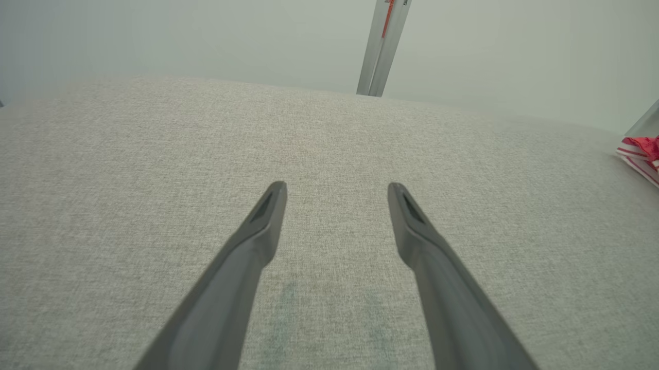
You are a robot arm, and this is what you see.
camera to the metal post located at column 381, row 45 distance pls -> 621 millimetres
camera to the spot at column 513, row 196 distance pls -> 238 millimetres
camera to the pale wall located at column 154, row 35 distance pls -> 562 millimetres
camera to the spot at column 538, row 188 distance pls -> 255 millimetres
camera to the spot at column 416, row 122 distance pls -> 329 millimetres
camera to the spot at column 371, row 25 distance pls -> 587 millimetres
